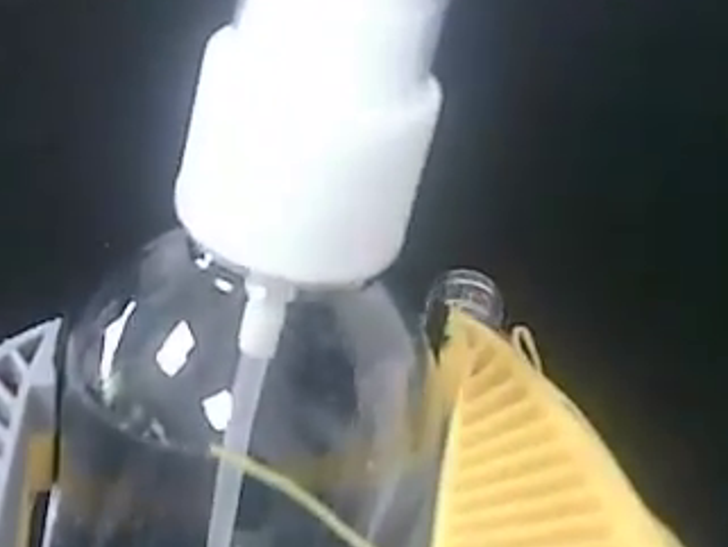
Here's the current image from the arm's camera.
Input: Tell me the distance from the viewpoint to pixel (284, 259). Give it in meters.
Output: That's 0.107 meters.
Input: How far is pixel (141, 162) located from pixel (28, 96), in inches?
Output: Around 2.8 inches, point to point.
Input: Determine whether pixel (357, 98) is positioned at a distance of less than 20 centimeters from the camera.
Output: yes
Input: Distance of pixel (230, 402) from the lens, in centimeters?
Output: About 11.0 centimeters from the camera.
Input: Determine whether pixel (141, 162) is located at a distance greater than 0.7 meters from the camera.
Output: no
